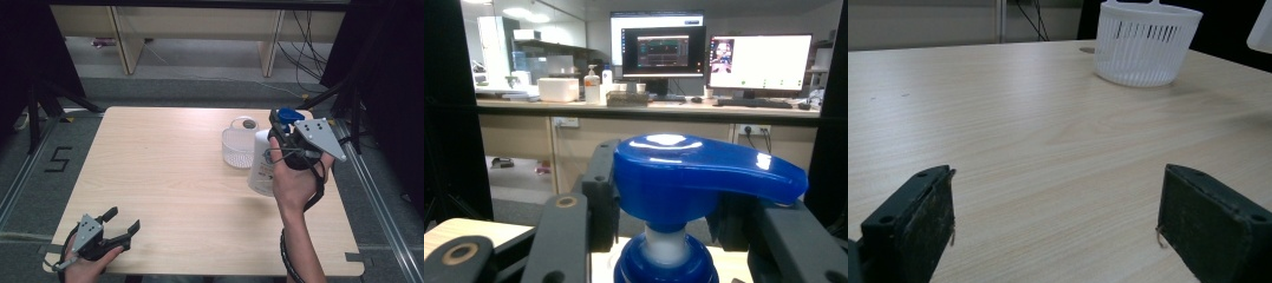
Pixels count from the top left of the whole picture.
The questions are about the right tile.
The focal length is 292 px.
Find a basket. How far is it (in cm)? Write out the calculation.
Pixel: (1145, 40)
Opposite edges: (1098, 23), (1184, 59)
Size in the image = sqrt((1184 - 1098)^2 + (59 - 23)^2) = 93 px
True size ≈ 13.2 cm
Distance = focal length * true size / size in the image = 292 * 13.2 / 93 = 41.4 cm
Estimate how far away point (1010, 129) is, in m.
0.286
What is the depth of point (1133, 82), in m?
0.418
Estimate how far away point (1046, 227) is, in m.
0.184
